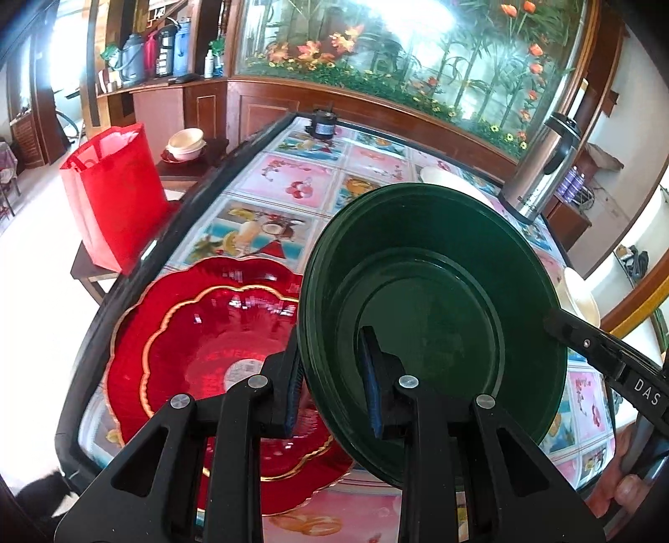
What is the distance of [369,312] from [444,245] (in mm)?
75

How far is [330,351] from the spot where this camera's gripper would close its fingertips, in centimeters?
0.7

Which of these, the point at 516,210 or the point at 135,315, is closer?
the point at 135,315

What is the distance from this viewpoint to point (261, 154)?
0.42 meters

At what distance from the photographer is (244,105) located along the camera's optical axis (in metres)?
1.11

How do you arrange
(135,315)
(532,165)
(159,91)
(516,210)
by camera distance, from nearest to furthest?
(135,315)
(532,165)
(516,210)
(159,91)

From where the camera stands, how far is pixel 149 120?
0.99 meters

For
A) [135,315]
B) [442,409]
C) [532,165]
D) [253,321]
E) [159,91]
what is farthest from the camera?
[159,91]

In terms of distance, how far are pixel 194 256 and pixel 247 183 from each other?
0.507 feet

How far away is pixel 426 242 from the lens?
0.17m

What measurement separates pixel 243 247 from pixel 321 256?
7.77 inches

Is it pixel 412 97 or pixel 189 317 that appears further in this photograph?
pixel 412 97

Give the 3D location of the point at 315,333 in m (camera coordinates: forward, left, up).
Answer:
(0.094, 0.006, -0.022)

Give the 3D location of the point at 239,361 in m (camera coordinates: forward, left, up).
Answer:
(0.197, 0.077, -0.073)

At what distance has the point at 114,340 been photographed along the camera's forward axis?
138 mm

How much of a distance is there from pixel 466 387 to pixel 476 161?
4.593 ft

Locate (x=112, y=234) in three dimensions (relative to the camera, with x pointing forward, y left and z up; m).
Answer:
(0.411, 0.484, 0.085)

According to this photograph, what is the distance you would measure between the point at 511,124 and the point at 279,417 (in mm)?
1648

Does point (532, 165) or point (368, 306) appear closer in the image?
point (368, 306)

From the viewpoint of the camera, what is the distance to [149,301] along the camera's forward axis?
17.2cm

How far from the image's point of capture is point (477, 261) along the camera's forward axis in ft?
0.56

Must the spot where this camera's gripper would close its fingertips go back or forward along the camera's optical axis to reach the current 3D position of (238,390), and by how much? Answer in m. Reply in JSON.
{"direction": "back", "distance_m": 0.058}

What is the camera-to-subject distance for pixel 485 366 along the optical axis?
6.09 inches

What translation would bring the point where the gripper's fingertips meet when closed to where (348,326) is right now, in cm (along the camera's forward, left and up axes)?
(1.8, -1.0, 0.4)

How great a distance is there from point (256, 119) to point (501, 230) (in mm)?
1400

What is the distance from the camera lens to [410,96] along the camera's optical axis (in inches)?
40.18

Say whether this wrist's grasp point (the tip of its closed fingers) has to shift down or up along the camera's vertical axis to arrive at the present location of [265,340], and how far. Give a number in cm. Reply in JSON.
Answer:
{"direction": "down", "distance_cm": 2.3}
